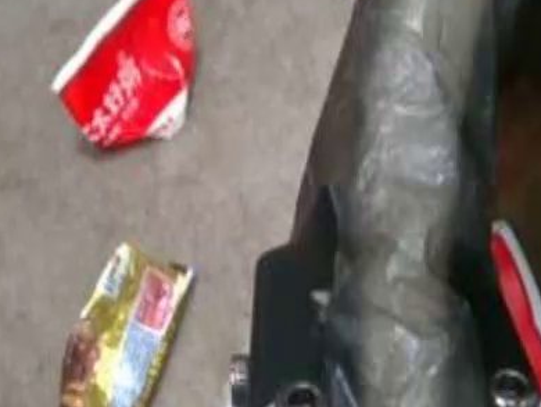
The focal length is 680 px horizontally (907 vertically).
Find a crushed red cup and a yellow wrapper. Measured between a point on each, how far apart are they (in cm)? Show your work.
Crushed red cup: at (122, 85), depth ≈ 63.5 cm
Yellow wrapper: at (118, 346), depth ≈ 51.4 cm
Difference across the image ≈ 17.2 cm
Depth difference = 63.5 - 51.4 = 12.1 cm
Total distance = √(difference across the image² + depth difference²) = √(17.2² + 12.1²) = 21.0 cm
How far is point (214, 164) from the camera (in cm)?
64.0
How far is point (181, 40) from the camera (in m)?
0.673
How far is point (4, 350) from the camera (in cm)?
53.1
